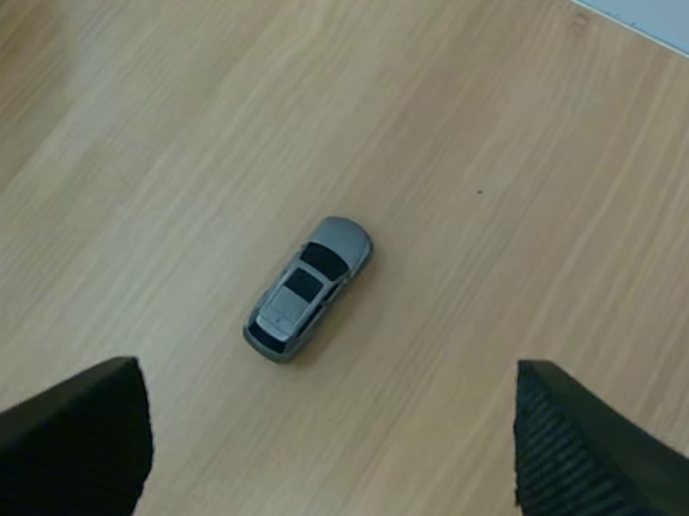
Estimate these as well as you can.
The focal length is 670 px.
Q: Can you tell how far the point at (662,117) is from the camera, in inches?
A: Around 12.2 in.
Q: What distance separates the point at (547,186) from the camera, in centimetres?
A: Depth: 30.5 cm.
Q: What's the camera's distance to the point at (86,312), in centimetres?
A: 30.8 cm, roughly.
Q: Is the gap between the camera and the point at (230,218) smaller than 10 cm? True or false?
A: False.
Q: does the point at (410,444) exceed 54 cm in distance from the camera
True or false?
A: False.
